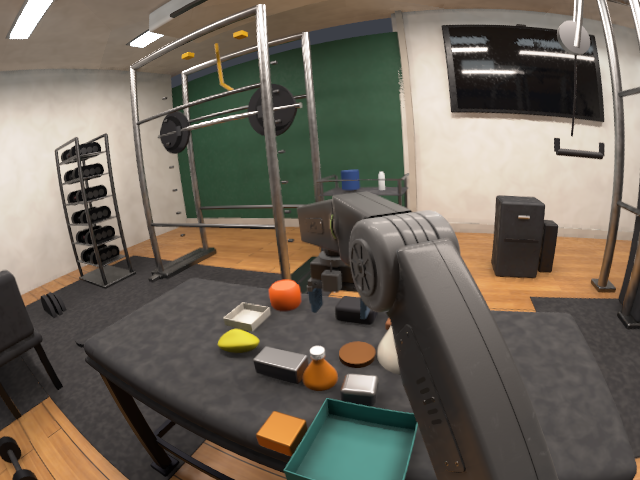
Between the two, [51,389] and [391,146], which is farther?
[391,146]

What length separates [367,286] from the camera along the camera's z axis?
9.17 inches

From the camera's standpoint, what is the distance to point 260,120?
2.893m

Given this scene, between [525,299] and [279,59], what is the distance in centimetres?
506.1

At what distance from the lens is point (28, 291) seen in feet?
10.712

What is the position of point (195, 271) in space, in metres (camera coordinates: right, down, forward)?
(-1.589, 0.402, 3.724)

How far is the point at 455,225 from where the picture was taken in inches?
174.34

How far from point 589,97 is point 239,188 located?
6.259 m

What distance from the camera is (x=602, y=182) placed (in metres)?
3.275

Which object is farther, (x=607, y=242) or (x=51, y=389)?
(x=607, y=242)

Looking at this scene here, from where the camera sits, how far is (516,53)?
3.202m

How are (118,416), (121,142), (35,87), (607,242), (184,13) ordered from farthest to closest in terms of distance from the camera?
(121,142) > (35,87) > (184,13) > (607,242) > (118,416)

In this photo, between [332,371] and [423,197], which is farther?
[423,197]

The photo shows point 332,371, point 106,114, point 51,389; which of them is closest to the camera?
point 332,371

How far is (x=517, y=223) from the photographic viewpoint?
260.8 centimetres

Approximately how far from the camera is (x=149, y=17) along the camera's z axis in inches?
109.96

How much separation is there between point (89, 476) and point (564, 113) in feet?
19.700

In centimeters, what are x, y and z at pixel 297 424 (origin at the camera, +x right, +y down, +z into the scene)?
(-4.5, 37.2, 54.8)

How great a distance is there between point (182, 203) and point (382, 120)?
4.665 m

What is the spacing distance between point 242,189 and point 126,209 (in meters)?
2.344

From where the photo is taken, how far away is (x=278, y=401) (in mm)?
663

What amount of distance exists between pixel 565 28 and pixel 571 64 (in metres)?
2.673

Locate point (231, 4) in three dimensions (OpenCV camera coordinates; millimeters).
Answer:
(-998, -2655, 2688)
